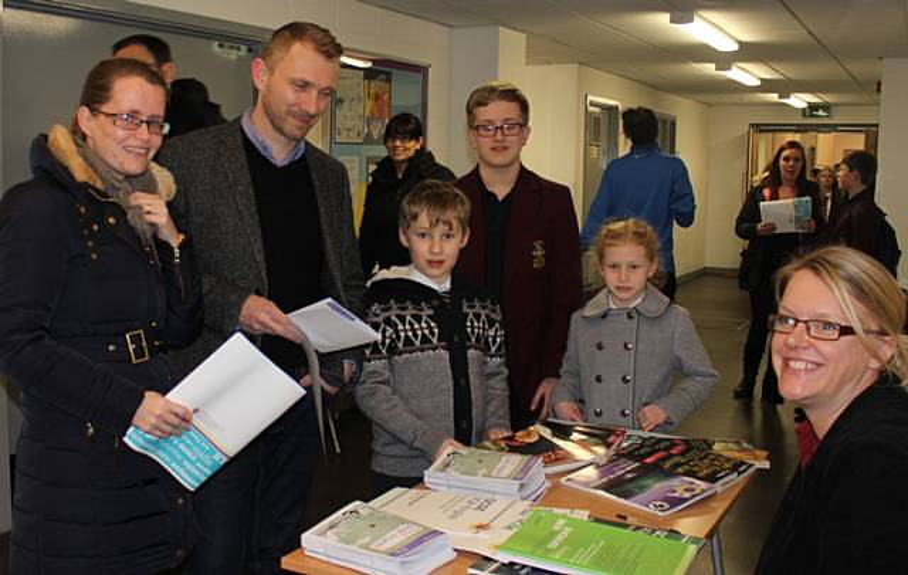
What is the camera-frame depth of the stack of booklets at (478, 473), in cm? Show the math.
Edges: (425, 470), (547, 483)
Physical size across the view: about 27.0 cm
Apparent size = sqrt((547 - 425)^2 + (483 - 470)^2) = 123 px
Focal length: about 980 px
Depth = focal length * physical size / apparent size = 980 * 27.0 / 123 = 215.1 cm
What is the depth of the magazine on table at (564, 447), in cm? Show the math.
Edges: (484, 443), (606, 457)
Physical size across the view: about 30.9 cm
Apparent size = sqrt((606 - 484)^2 + (457 - 443)^2) = 123 px
Depth = focal length * physical size / apparent size = 980 * 30.9 / 123 = 246.2 cm
